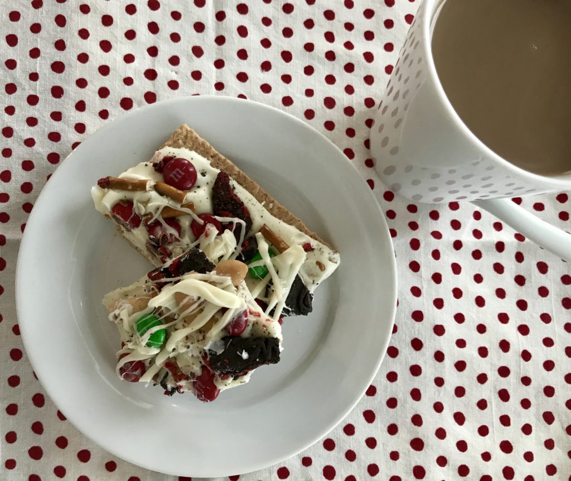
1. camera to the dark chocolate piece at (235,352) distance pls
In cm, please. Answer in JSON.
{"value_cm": 25.4}
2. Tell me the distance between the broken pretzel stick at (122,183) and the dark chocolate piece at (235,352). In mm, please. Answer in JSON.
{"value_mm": 80}
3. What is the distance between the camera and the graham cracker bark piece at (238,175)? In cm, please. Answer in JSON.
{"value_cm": 28.2}
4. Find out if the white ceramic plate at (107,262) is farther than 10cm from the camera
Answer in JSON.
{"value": true}
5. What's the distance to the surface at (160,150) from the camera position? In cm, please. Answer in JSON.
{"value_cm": 27.0}
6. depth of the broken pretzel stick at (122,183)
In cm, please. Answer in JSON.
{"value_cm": 26.0}
